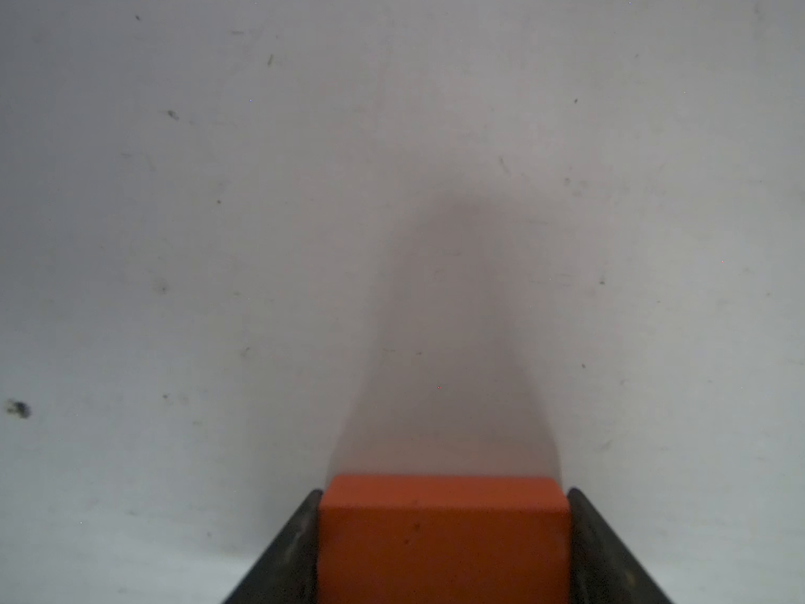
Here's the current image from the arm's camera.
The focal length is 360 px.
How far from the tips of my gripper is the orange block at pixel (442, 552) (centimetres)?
1.3 cm
